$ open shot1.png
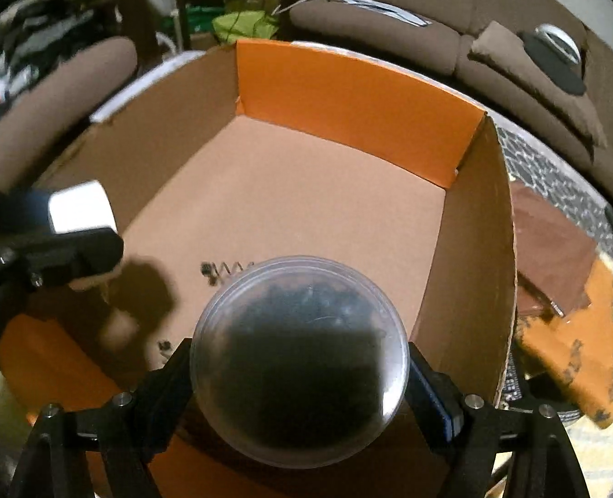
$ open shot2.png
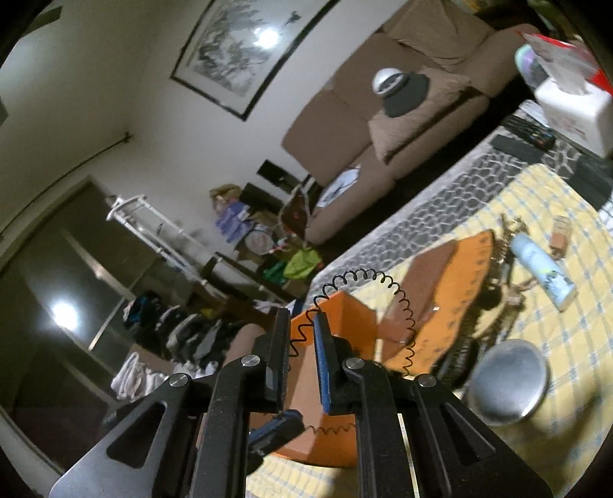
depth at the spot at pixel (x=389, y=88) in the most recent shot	30 inches
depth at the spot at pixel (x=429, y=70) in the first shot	28 inches
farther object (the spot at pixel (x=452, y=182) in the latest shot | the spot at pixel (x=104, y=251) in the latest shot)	the spot at pixel (x=104, y=251) in the latest shot
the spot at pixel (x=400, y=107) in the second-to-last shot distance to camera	8 inches
